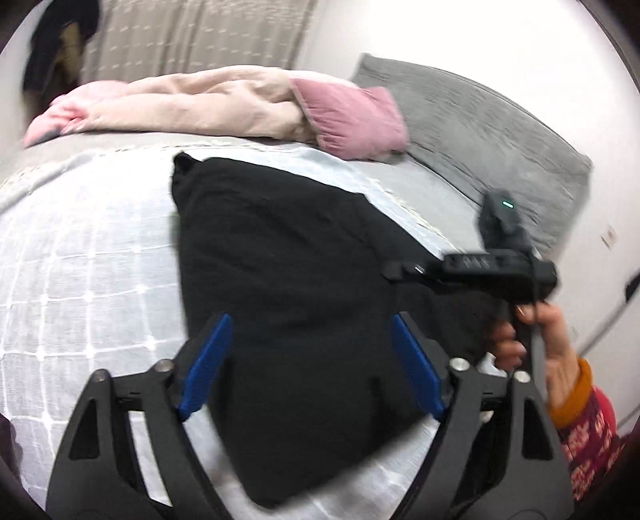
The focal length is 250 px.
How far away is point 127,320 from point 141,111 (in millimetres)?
735

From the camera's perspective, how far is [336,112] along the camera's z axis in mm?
795

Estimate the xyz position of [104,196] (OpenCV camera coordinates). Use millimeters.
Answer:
(-389, -112, 329)

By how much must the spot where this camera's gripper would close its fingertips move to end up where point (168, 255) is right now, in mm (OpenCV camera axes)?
(-183, -35, 148)

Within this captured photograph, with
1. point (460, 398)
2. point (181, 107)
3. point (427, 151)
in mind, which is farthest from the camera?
point (427, 151)

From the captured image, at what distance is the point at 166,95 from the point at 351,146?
712 millimetres

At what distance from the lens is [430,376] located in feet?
0.24

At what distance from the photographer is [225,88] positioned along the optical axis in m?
0.69

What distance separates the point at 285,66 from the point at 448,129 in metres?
1.66

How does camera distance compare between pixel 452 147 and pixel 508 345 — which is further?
pixel 452 147

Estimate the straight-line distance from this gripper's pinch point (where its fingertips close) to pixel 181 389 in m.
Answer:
0.08

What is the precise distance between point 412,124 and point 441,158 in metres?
0.29

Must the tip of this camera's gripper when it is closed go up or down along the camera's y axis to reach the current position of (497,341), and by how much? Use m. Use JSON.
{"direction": "down", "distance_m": 0.044}

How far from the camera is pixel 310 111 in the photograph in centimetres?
77.0

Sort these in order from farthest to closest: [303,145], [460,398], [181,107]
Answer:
[303,145], [181,107], [460,398]

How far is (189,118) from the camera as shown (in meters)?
0.62

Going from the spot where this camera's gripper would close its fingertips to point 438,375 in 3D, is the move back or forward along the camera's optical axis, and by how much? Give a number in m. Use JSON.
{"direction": "back", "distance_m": 0.059}

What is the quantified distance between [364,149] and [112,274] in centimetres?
89.5

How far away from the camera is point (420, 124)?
1.17 m

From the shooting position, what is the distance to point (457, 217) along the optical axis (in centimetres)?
80.4

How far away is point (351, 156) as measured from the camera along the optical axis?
0.85m

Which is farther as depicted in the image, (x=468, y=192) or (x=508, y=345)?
(x=468, y=192)

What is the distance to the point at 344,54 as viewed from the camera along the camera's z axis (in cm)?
152.5

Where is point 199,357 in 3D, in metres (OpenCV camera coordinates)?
(-0.042, 0.039, 0.081)

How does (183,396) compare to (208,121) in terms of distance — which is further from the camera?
(208,121)

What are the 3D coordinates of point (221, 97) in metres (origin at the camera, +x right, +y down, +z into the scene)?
(-0.308, -0.544, 0.678)

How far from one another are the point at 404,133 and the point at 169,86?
1060 mm
